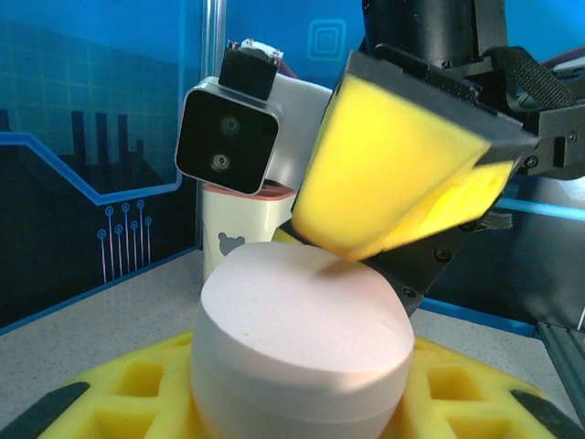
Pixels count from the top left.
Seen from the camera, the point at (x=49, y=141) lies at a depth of 21 inches.
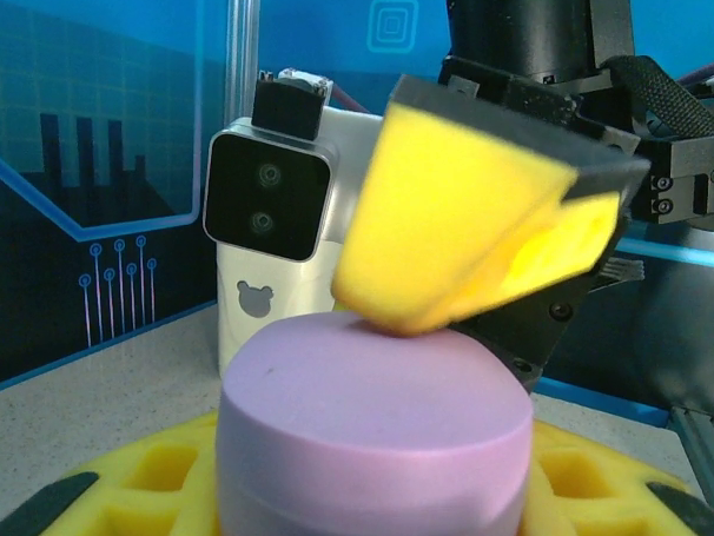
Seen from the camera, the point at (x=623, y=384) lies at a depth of 25 inches.
